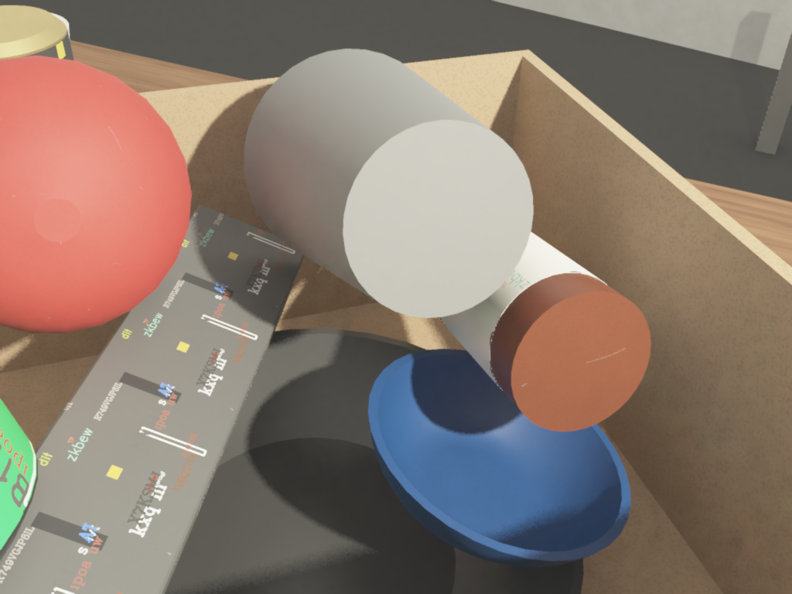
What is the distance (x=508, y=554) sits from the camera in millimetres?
224

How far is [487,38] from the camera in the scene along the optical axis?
3.33 metres

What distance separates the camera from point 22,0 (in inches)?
140.89

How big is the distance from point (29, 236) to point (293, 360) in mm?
131

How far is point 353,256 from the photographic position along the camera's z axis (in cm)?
22.0

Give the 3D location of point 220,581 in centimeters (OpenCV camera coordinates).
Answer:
(-5.7, 9.2, 27.3)

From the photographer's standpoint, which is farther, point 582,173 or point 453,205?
point 582,173

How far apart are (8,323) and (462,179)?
5.25 inches

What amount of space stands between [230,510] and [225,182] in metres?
0.13

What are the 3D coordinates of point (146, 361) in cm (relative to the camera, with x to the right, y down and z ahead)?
(-7.4, 1.9, 25.0)

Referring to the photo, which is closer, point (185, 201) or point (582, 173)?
point (185, 201)

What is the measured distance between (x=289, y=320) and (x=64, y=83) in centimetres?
18.9

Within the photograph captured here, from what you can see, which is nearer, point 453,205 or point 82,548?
point 82,548

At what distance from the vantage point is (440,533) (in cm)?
23.1

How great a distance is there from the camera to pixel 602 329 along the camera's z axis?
0.24 metres

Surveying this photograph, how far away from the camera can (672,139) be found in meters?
2.66

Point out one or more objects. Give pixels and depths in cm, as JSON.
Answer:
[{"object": "bowl", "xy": [493, 465], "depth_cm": 28.1}, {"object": "cup", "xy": [387, 183], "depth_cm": 21.6}]

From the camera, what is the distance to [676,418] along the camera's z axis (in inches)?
11.55
